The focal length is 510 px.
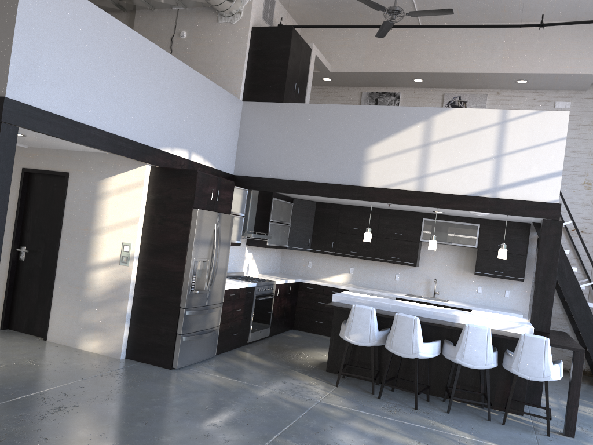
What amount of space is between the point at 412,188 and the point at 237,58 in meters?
3.27

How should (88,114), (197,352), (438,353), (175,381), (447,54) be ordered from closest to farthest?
(88,114)
(175,381)
(438,353)
(197,352)
(447,54)

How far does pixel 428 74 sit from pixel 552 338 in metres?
4.91

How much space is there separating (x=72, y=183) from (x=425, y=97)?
6.29m

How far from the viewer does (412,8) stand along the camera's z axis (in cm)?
814

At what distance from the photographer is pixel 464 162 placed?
6469mm

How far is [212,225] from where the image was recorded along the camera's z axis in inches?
231

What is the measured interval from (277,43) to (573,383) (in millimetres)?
5778

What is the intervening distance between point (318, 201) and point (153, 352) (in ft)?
14.8

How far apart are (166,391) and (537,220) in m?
5.57

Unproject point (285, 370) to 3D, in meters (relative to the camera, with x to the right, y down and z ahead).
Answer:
(-0.13, 1.68, 6.16)

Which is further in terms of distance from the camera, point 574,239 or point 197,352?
point 574,239

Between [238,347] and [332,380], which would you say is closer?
[332,380]

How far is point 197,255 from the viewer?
567cm

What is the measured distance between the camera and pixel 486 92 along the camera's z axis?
29.6 feet

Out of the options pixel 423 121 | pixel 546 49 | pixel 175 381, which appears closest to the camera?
pixel 175 381

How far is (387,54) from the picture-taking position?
8.83 metres

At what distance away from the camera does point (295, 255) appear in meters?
9.68

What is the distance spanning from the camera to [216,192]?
19.7ft

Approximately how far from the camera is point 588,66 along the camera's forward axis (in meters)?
7.74

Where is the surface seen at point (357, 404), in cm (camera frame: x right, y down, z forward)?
(62, 176, 522)

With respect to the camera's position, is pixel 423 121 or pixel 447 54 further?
pixel 447 54

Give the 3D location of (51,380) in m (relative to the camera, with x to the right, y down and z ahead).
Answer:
(-2.26, 1.38, 4.74)
